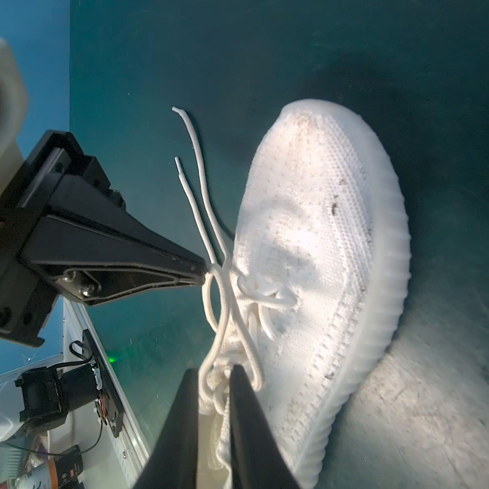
1. If the shoe at pixel (313,276) and the ribbed sole at pixel (390,274) swapped places, which way would the shoe at pixel (313,276) have to move across the image, left or right?
right
2. Which is horizontally closer to the image's left edge, the shoe at pixel (313,276) or the ribbed sole at pixel (390,274)?
the shoe
